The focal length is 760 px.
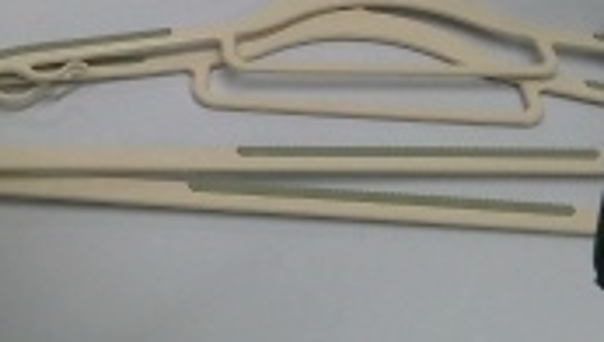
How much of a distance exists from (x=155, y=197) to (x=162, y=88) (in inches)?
2.57

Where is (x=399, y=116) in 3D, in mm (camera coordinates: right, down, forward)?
(41, -24, 337)

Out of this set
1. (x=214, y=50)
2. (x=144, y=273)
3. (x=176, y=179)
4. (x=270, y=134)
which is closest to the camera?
(x=144, y=273)

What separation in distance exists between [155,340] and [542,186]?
16.7 centimetres

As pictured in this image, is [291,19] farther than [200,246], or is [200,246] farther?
[291,19]

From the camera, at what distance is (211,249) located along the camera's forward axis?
0.28m

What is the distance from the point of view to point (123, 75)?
0.33m

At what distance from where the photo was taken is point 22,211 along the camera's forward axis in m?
0.28

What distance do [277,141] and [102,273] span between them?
0.09 meters

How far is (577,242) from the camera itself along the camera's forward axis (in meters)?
0.30

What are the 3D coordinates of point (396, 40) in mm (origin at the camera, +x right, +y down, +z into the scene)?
(44, -64, 370)

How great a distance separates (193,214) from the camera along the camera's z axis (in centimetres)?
29.0

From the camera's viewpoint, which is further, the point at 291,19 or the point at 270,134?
the point at 291,19

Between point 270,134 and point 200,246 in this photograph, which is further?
point 270,134

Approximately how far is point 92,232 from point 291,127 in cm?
9.7

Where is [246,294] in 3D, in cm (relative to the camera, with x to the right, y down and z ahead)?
(-2.1, 4.3, 27.0)

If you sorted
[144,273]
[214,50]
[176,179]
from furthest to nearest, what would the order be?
[214,50] > [176,179] > [144,273]

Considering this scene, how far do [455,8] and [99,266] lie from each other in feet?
0.74

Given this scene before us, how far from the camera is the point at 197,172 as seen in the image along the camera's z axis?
0.984 ft

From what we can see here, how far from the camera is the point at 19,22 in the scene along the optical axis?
1.154 ft

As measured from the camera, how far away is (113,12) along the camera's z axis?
0.36 m

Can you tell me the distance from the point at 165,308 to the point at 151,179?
5.6cm

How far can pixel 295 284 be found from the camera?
0.28 meters
